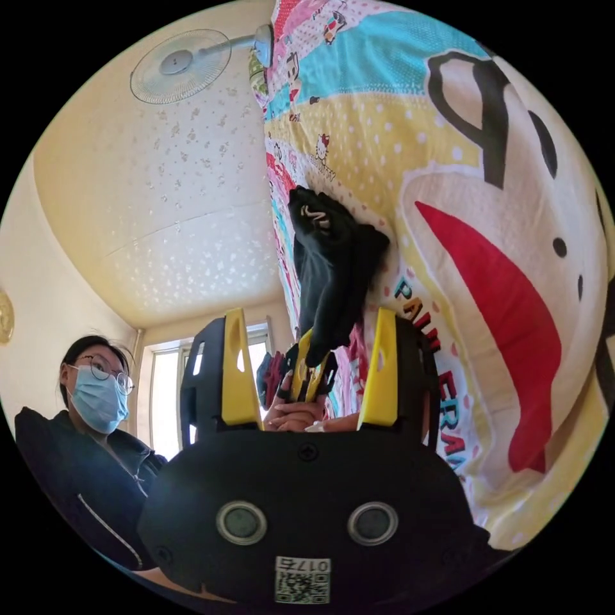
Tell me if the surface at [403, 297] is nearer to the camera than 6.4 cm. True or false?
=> false
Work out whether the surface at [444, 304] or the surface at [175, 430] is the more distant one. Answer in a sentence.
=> Between the surface at [175, 430] and the surface at [444, 304], the one that lies farther from the camera is the surface at [175, 430].
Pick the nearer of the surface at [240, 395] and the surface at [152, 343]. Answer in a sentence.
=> Between the surface at [152, 343] and the surface at [240, 395], the nearer to the camera turns out to be the surface at [240, 395].
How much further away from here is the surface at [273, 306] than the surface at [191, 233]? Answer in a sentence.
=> The surface at [273, 306] is more remote from the camera than the surface at [191, 233] by 92.0 cm.
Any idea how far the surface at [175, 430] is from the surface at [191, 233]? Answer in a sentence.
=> A string stretched from the surface at [175, 430] to the surface at [191, 233] would measure 211.4 cm.
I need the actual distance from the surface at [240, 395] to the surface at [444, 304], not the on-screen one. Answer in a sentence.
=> Measured point to point, the surface at [240, 395] and the surface at [444, 304] are 11.0 cm apart.
